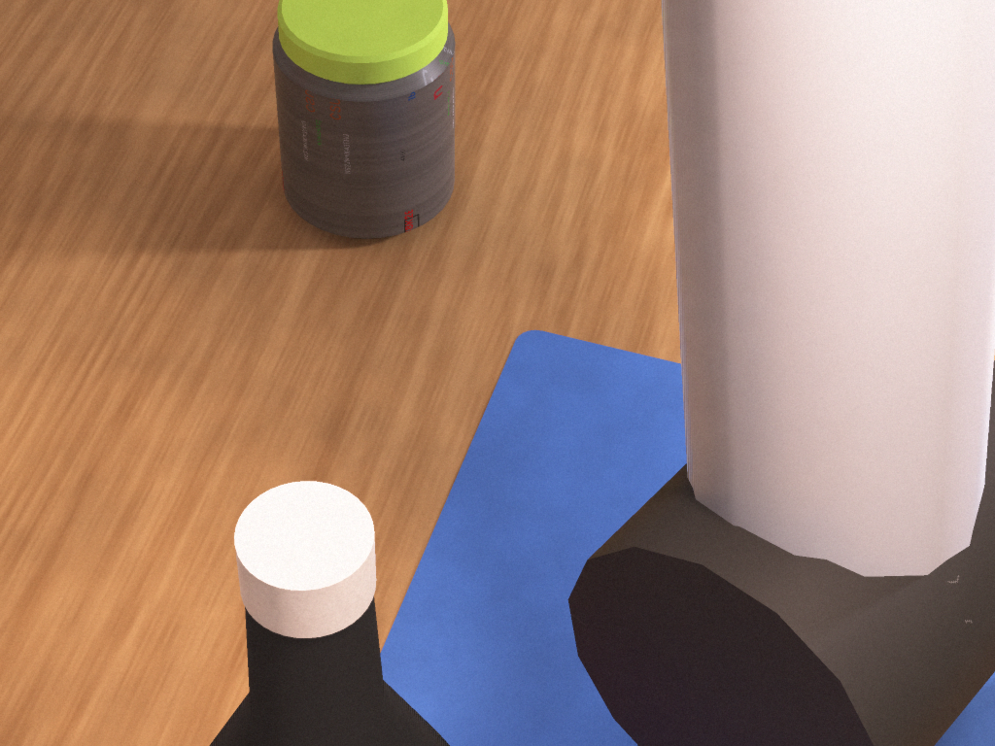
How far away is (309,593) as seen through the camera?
440 mm

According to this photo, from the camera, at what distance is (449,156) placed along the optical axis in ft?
3.09

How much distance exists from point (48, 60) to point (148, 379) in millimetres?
226

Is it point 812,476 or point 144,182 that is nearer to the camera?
point 812,476

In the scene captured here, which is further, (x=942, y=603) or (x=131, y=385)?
(x=131, y=385)

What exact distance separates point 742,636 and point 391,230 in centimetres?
45.2

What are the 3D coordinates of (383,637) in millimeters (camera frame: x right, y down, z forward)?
(-44, 101, 800)

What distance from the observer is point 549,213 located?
0.96 metres

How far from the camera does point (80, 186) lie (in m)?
0.97

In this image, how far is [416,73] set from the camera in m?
0.89

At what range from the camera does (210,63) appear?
1.03 meters

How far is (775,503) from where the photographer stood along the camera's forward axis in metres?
0.51

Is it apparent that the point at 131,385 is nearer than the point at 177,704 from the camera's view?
No

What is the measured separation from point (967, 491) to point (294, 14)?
0.46 metres

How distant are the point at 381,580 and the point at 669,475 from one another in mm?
128

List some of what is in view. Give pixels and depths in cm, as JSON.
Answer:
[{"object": "jar", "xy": [365, 113], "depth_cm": 88.9}]

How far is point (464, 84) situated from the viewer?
3.369ft

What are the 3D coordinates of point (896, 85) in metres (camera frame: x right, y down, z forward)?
(0.081, -0.058, 0.426)
